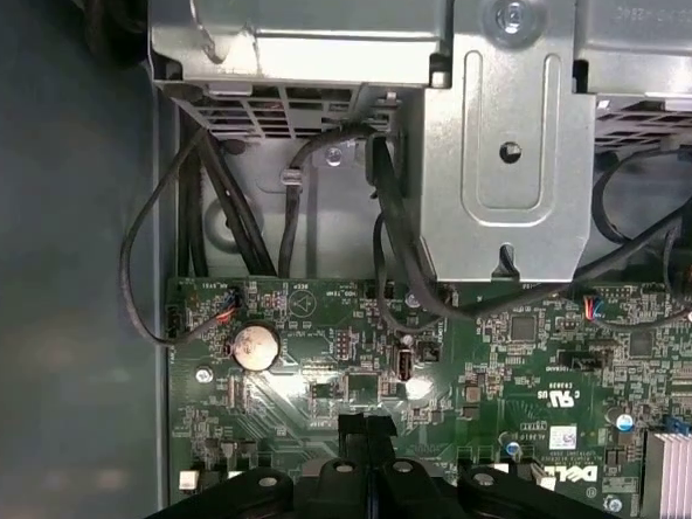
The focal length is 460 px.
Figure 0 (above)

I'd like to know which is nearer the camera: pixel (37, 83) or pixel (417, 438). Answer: The nearer one is pixel (37, 83).
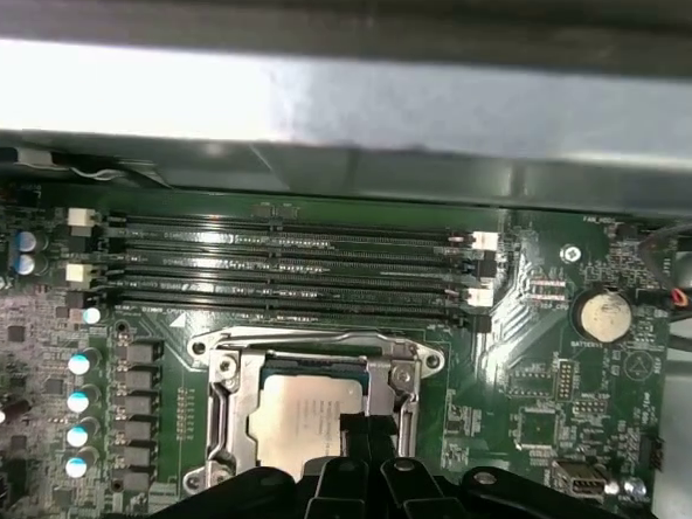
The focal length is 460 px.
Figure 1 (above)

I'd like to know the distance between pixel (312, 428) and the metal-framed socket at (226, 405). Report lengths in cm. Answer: Somewhere around 3.6 centimetres.
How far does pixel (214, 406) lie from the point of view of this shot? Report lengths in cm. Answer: That's 18.5 centimetres.
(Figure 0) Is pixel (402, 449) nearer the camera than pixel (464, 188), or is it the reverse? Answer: Pixel (464, 188) is nearer.
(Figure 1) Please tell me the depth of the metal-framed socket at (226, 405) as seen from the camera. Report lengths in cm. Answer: I'd estimate 18.5 centimetres.
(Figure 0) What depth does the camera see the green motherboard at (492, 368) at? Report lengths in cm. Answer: It's about 22.0 centimetres away.
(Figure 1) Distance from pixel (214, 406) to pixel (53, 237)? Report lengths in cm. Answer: ~9.5 centimetres
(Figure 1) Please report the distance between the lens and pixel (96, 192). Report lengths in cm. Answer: Its depth is about 18.4 centimetres.
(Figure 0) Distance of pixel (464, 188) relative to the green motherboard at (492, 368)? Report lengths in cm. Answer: 12.2 centimetres
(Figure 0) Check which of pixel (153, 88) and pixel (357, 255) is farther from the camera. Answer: Pixel (357, 255) is the farther one.
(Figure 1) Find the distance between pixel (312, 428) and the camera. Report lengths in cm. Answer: It's about 18.3 centimetres away.
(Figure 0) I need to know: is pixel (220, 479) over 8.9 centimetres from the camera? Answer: Yes
